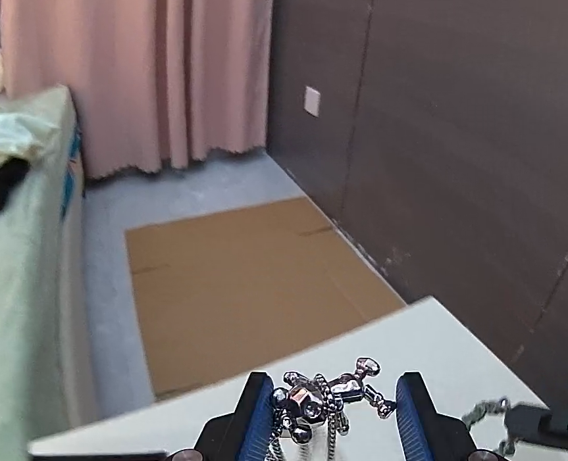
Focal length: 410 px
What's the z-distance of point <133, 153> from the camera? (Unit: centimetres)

Point <133, 153> sits about 152.4 cm away.

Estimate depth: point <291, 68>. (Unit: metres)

Looks like 1.444 m.

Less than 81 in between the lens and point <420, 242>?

Yep

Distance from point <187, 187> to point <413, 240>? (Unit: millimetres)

Just about 935 mm.

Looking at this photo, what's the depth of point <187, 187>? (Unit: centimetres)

About 156.7 cm.

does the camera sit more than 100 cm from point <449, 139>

Nope

